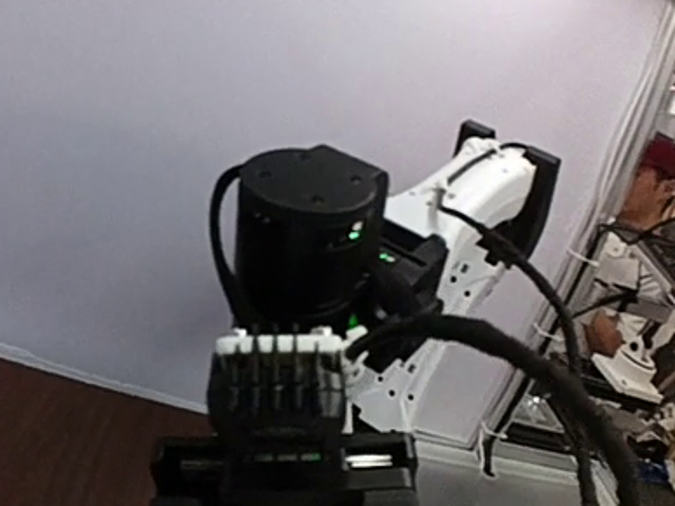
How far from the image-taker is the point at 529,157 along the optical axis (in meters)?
0.47

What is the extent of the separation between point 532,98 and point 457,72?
0.328 ft

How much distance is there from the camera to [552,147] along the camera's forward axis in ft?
2.30

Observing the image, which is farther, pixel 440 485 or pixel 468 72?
pixel 440 485

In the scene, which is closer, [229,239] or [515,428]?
[229,239]

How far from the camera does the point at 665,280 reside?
0.64 metres

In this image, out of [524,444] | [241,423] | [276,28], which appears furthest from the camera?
[524,444]

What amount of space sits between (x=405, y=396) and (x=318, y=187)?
34.2cm

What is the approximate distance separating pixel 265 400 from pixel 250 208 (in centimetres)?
10.3

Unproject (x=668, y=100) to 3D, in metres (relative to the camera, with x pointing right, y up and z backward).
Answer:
(0.431, 0.205, -0.670)

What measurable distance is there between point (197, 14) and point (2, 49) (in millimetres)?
242

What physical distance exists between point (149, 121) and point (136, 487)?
410 mm

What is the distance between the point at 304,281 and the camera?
0.770ft

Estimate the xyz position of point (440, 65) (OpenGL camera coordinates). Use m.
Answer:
(0.122, 0.218, -0.657)

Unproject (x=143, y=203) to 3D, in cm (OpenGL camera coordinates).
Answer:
(-23.1, 6.2, -67.7)

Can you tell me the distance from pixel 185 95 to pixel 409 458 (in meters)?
0.54

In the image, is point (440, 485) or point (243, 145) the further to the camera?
point (440, 485)

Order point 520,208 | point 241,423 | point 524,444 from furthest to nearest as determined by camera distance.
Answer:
point 524,444 → point 520,208 → point 241,423

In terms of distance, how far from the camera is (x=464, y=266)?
0.52 m

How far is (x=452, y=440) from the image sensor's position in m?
0.83

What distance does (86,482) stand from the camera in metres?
0.53

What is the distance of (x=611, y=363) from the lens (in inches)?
50.57

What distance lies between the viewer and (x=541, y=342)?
0.77m
